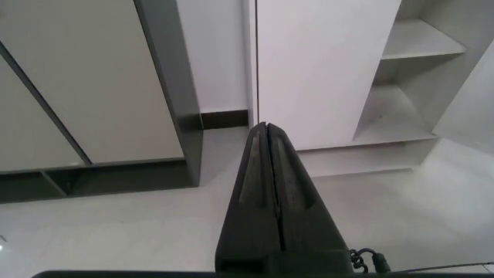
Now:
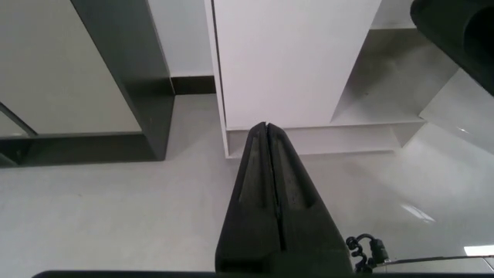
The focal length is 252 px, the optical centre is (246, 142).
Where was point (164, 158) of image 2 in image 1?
[198, 185]
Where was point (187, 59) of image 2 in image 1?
[217, 97]
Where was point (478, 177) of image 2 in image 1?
out of view
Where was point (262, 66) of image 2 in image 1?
[291, 93]
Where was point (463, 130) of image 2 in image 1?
[476, 141]
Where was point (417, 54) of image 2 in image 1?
[421, 80]
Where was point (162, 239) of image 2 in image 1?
[202, 259]
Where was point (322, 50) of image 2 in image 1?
[341, 77]
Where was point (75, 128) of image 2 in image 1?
[125, 156]
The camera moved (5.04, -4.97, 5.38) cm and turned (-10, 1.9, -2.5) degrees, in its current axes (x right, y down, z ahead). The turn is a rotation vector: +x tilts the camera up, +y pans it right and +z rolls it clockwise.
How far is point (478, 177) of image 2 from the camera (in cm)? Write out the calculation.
Same point in image 1: out of view, so can't triangulate
Depth by eye ~ 60.3 cm
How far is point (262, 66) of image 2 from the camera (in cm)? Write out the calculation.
Same point in image 1: (291, 93)
Lens distortion: small
With the camera's turn undone = (291, 93) rotated by (10, -1.9, 2.5) degrees = (288, 48)
Shift in x = 288 - 262 = 26 px
Pixels from centre = 288 - 246 = 42 px
Depth = (focal length * move right - pixels from centre * move ahead) / shift = (252 * 5.04 - 42 * 5.38) / 26 = (1270.08 - 225.96) / 26 = 1044.12 / 26 = 40.2 cm
